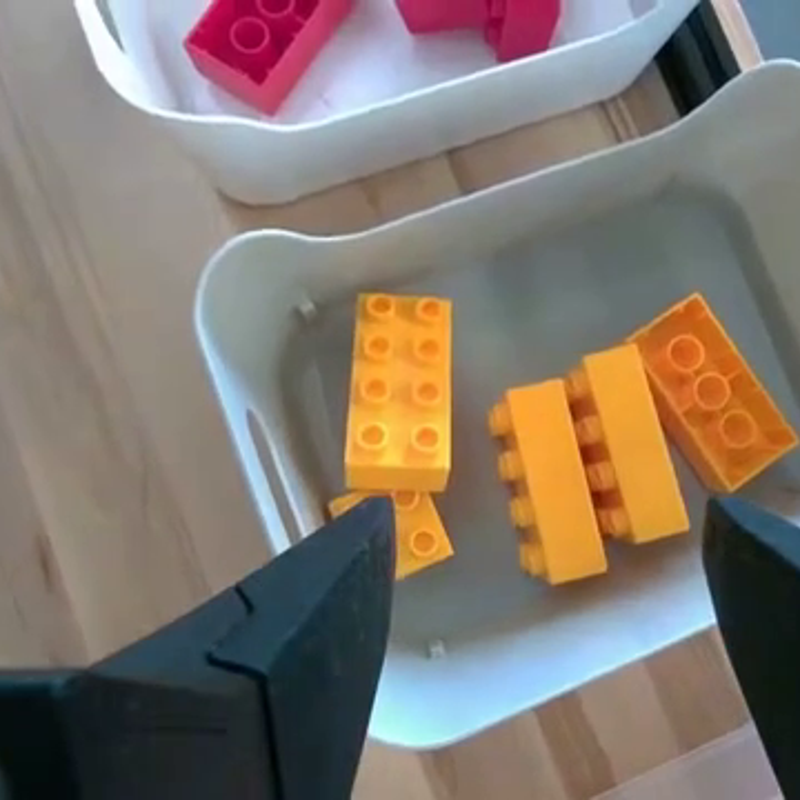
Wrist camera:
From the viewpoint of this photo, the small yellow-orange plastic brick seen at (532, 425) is 23.4 cm away.
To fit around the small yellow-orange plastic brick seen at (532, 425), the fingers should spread 2.5 cm.
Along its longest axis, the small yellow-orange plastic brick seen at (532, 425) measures 6.3 cm.
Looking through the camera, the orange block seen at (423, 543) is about 23.6 cm away.
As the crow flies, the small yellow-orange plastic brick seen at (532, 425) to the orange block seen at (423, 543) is 5.3 cm.
